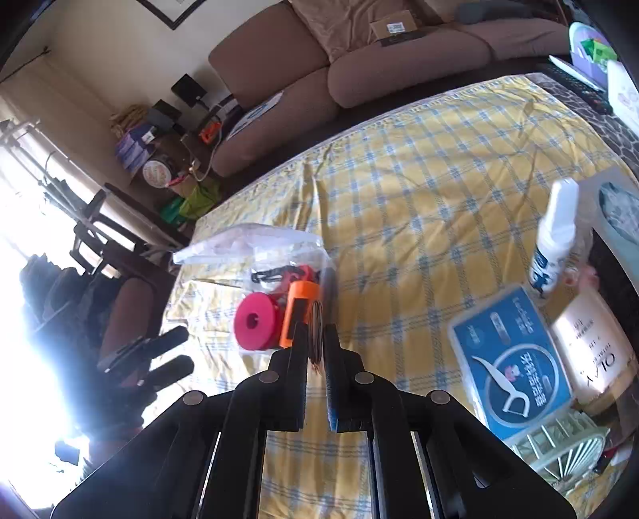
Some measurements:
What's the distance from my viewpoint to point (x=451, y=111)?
259 millimetres
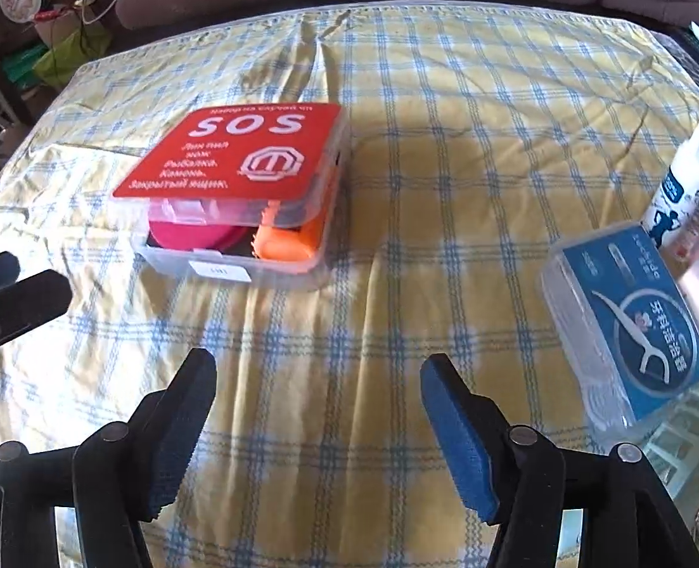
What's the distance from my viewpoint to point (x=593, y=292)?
135 millimetres
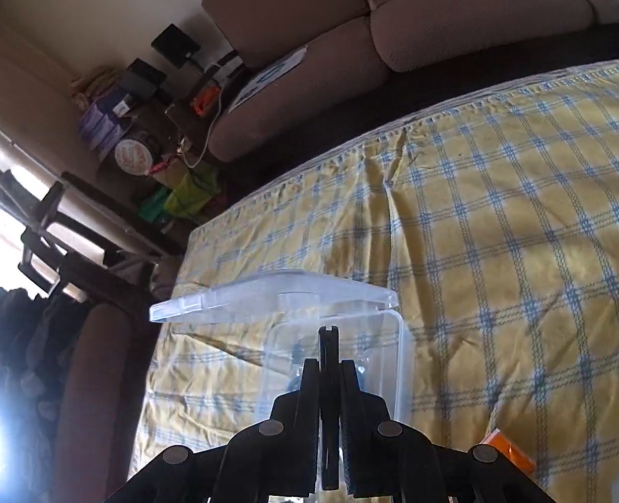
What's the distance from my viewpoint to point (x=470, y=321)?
166 millimetres
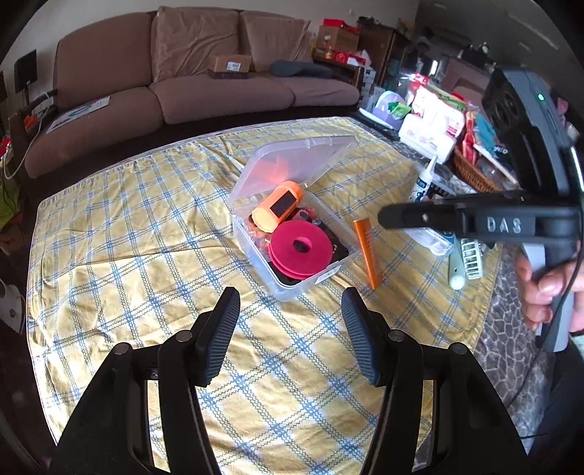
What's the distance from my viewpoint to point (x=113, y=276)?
165 millimetres
